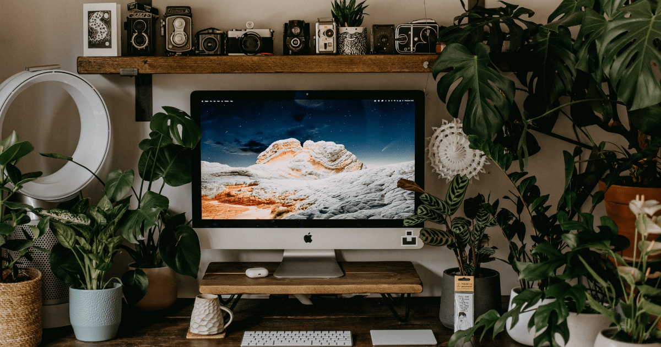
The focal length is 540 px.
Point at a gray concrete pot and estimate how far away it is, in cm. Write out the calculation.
Pixel: (480, 296)
Edge pixels: (440, 304), (499, 285)
Size in the image = sqrt((499 - 440)**2 + (304 - 285)**2) = 62 px
Actual size ~ 16.0 cm
Depth = focal length * actual size / size in the image = 540 * 16.0 / 62 = 139.4 cm
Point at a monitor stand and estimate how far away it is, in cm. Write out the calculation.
Pixel: (308, 264)
Edge pixels: (277, 266), (338, 264)
Size in the image = sqrt((338 - 277)**2 + (266 - 264)**2) = 61 px
Actual size ~ 17.1 cm
Depth = focal length * actual size / size in the image = 540 * 17.1 / 61 = 151.4 cm
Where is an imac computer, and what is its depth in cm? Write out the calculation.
Pixel: (307, 172)
Edge pixels: (192, 175), (422, 168)
Size in the image = sqrt((422 - 192)**2 + (175 - 168)**2) = 230 px
Actual size ~ 64.7 cm
Depth = focal length * actual size / size in the image = 540 * 64.7 / 230 = 151.9 cm
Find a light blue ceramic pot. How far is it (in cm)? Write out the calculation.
Pixel: (95, 313)
Edge pixels: (77, 338), (117, 283)
Size in the image = sqrt((117 - 77)**2 + (338 - 283)**2) = 68 px
Actual size ~ 16.8 cm
Depth = focal length * actual size / size in the image = 540 * 16.8 / 68 = 133.4 cm
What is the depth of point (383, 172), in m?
1.530
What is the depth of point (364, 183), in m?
1.533
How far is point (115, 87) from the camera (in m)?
1.661
